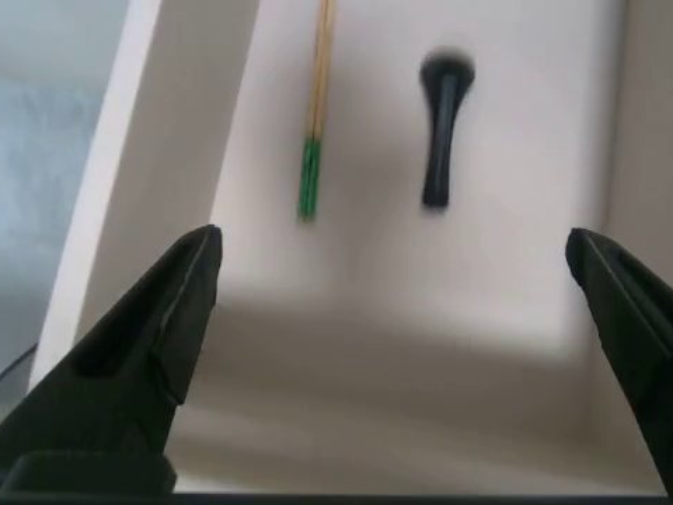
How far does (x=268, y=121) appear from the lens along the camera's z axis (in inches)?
16.70

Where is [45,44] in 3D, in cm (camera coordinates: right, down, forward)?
(-34.1, -24.5, 55.6)

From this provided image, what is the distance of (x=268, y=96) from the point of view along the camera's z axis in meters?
0.427

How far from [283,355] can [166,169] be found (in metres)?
0.177

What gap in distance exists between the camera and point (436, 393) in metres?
0.370

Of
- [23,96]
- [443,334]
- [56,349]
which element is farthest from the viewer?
[23,96]

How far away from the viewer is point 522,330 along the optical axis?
14.43 inches

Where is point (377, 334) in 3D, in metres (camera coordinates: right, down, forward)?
(0.036, 0.069, 0.385)

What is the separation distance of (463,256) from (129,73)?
0.911 ft

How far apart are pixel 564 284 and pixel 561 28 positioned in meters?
0.218

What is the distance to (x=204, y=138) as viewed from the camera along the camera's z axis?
1.239 ft

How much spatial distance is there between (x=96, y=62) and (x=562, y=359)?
618 mm

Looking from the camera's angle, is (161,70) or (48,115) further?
(48,115)

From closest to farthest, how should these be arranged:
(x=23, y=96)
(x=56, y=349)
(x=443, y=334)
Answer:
(x=56, y=349) < (x=443, y=334) < (x=23, y=96)

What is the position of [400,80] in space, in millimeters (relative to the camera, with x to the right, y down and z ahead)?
(60, -160, 421)

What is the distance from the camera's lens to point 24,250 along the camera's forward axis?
826 millimetres

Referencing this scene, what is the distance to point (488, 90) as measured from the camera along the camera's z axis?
40.5cm

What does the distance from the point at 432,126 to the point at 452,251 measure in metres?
0.117

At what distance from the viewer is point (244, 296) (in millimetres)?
405

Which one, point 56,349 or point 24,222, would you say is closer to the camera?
point 56,349

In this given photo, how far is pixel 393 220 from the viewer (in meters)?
0.401

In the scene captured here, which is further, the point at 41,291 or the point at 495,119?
the point at 41,291

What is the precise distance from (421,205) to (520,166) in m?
0.094
